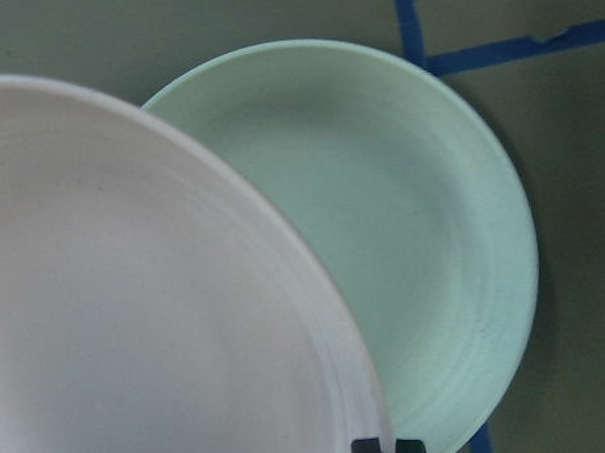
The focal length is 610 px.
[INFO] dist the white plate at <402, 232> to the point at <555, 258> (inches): 2.9
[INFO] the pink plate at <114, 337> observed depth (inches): 7.0
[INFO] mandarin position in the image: no mandarin visible
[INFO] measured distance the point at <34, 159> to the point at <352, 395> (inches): 4.0
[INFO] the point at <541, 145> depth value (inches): 11.1
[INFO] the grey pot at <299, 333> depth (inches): can't see any grey pot
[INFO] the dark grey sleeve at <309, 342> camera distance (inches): not visible
